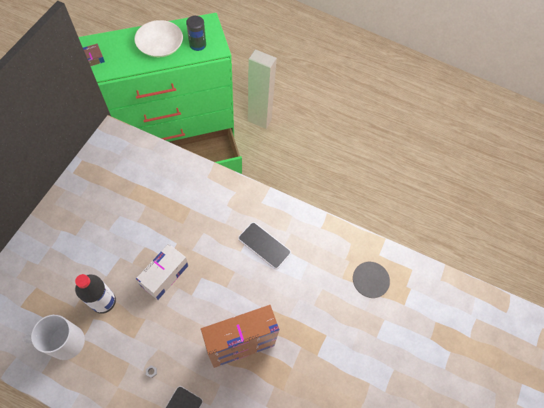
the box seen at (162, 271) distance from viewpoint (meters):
1.3
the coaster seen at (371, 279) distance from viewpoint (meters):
1.3
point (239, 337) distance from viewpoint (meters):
1.1
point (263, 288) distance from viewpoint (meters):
1.3
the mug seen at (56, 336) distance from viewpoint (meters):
1.2
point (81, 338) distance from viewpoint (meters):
1.2
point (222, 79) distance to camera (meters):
2.0
